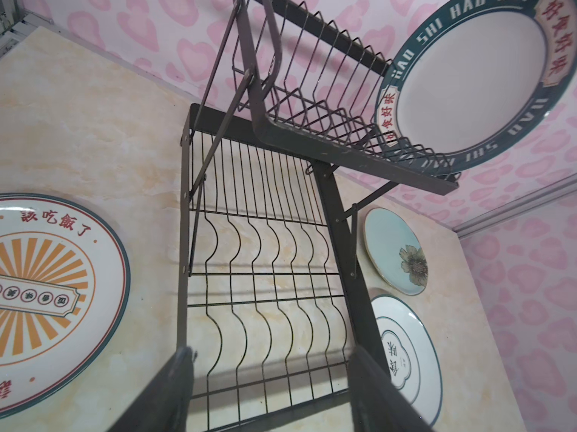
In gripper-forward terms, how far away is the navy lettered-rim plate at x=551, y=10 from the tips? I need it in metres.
0.222 m
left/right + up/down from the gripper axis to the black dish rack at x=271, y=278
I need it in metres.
right 0.003 m, down 0.178 m
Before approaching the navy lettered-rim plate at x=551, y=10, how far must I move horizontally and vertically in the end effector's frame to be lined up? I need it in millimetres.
right 256 mm, up 141 mm
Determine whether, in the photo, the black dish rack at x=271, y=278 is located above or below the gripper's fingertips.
above
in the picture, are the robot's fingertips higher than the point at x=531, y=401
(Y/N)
Y
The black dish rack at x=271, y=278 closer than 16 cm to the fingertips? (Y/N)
N
